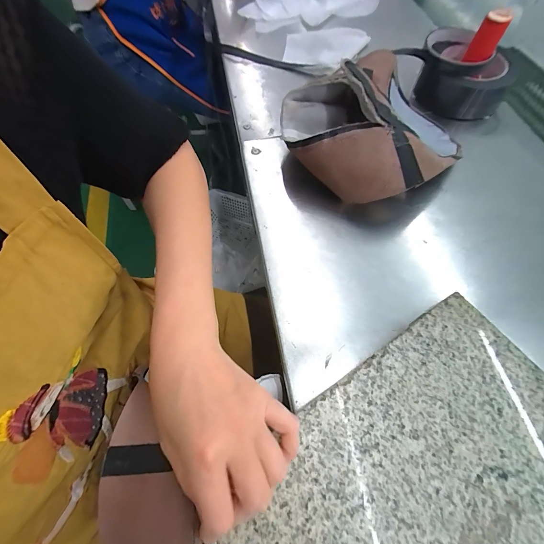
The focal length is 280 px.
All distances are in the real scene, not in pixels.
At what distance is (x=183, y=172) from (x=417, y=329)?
25.9 cm

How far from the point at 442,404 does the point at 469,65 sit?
42.0 centimetres

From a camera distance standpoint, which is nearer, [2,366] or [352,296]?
[2,366]

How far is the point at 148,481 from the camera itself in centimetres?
19.9

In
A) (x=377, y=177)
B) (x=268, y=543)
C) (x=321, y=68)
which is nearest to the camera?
(x=268, y=543)

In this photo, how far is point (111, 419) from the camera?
24.0cm

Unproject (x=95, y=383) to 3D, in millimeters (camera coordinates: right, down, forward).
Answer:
(-145, 92, 231)

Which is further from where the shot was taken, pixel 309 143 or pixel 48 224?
pixel 309 143

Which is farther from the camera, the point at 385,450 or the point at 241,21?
the point at 241,21

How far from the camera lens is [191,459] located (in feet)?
0.52

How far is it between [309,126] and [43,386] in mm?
359

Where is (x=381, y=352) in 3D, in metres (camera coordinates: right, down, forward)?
(0.094, 0.069, 0.241)

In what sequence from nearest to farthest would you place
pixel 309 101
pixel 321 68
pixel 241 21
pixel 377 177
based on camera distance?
pixel 377 177 < pixel 309 101 < pixel 321 68 < pixel 241 21

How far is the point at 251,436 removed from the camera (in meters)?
0.17

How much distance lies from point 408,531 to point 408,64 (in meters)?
0.60

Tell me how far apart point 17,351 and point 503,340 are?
343mm

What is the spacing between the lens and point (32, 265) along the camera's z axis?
5.91 inches

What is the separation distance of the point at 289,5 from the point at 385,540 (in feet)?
2.61

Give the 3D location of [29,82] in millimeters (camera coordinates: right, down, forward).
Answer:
(-133, -104, 153)

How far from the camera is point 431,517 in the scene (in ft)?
0.63

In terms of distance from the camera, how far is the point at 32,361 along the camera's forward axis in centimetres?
14.5

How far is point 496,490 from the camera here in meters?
0.20

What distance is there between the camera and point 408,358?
0.24 metres
